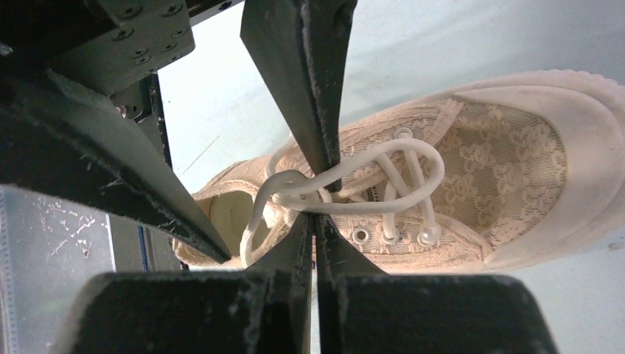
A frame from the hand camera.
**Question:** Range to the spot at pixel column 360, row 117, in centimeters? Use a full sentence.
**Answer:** The distance between the lens and the spot at pixel column 360, row 117 is 22.2 cm.

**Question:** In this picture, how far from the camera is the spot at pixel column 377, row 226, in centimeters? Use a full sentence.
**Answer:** In camera coordinates, the spot at pixel column 377, row 226 has a depth of 16.2 cm.

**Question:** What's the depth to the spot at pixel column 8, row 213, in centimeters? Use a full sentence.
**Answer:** Seen from the camera, the spot at pixel column 8, row 213 lies at a depth of 55.2 cm.

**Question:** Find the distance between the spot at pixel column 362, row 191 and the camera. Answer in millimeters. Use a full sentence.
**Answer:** The spot at pixel column 362, row 191 is at a depth of 166 mm.

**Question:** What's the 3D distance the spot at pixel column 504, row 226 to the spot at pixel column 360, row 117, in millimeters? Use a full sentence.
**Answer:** The segment joining the spot at pixel column 504, row 226 and the spot at pixel column 360, row 117 has a length of 117 mm.

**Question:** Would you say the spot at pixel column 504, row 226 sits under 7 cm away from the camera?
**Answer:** nope

